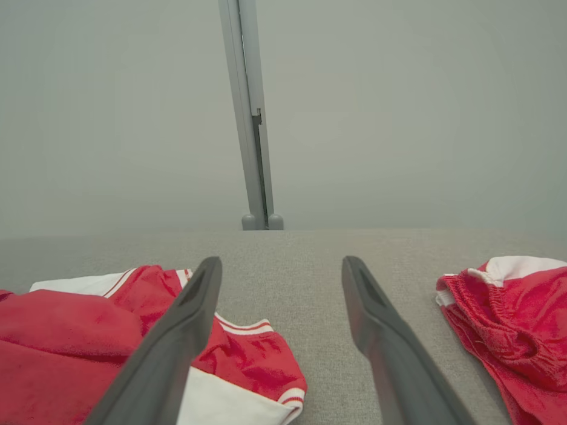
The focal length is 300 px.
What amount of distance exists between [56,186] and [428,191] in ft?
3.283

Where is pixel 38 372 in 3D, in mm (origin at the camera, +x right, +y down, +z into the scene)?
(-176, 114, 194)

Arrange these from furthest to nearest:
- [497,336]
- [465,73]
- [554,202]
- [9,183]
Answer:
[9,183]
[554,202]
[465,73]
[497,336]

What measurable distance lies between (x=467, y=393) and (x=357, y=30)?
62.3cm

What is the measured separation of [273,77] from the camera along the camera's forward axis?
65.5 centimetres

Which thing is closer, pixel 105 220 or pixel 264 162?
pixel 264 162

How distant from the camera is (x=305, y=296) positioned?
0.316 metres

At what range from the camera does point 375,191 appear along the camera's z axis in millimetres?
746

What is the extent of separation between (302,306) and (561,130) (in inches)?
28.04

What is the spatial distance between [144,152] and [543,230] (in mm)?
1018

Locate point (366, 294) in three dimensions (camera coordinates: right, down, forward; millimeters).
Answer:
(24, 24, 84)

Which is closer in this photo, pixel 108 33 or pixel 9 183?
pixel 108 33

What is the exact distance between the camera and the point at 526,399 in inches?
7.47

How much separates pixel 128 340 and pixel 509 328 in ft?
0.927

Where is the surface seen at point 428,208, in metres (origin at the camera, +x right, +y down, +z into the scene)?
(0.357, -0.009, 0.751)

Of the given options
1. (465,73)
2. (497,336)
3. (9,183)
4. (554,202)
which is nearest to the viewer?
(497,336)

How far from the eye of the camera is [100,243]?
1.551ft

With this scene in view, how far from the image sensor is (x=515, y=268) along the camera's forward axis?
0.290 metres

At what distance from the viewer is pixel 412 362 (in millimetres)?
65

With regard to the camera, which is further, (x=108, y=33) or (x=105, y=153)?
(x=105, y=153)

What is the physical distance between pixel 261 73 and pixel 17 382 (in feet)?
2.092

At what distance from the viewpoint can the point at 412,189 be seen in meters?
0.733

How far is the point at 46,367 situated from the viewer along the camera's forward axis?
196 mm
